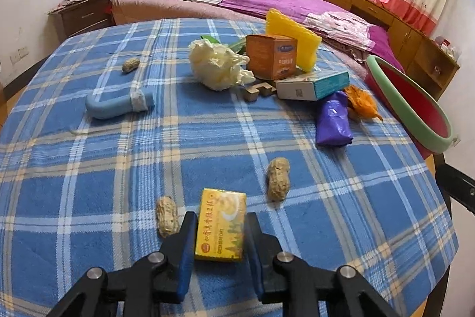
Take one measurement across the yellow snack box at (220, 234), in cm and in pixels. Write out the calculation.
Real span ≈ 4.2 cm
Opposite edges: (218, 261), (224, 190)
Span in the image = √((224 − 218)² + (261 − 190)²) = 71 px
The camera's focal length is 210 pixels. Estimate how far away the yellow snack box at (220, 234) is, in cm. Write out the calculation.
Depth = focal length × real span / span in the image = 210 × 4.2 / 71 = 12.4 cm
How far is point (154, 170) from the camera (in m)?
0.15
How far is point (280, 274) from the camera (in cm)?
7.2
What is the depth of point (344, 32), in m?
0.59
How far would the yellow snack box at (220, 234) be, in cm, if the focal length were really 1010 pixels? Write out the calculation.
Depth = focal length × real span / span in the image = 1010 × 4.2 / 71 = 59.7 cm
